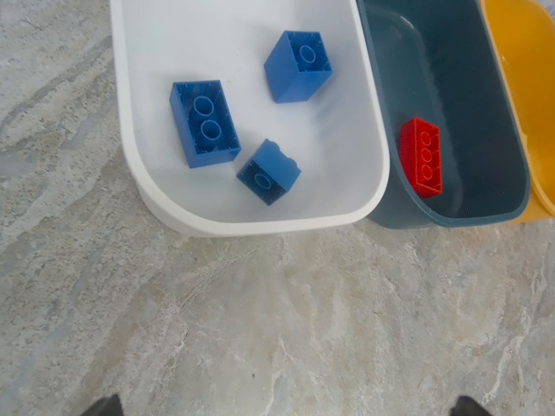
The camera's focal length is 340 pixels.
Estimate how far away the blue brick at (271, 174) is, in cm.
21.8
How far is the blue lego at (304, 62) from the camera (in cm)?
25.9
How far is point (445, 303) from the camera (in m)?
0.32
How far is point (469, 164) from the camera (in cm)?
34.3
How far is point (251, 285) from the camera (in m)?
0.23
